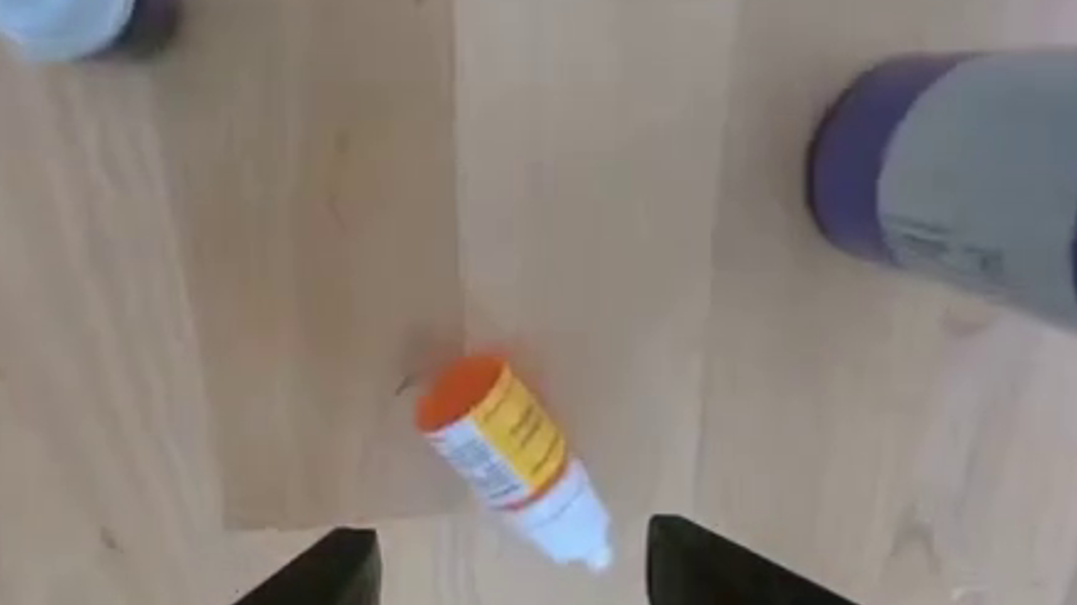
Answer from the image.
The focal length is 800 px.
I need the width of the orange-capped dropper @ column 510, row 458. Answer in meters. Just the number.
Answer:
0.018
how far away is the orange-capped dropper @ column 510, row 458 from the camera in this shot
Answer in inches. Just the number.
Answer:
5.3
